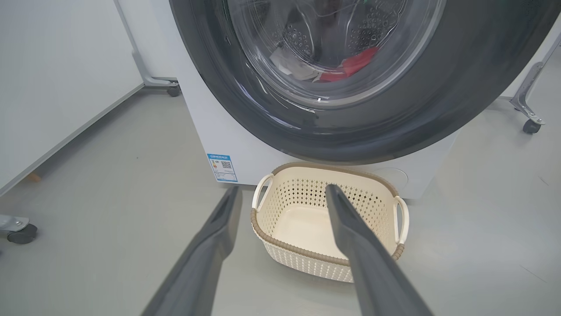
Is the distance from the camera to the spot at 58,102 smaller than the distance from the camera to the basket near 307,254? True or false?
false

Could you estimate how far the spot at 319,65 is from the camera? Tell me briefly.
That's 0.444 meters.

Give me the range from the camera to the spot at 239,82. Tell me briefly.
Roughly 0.408 meters.

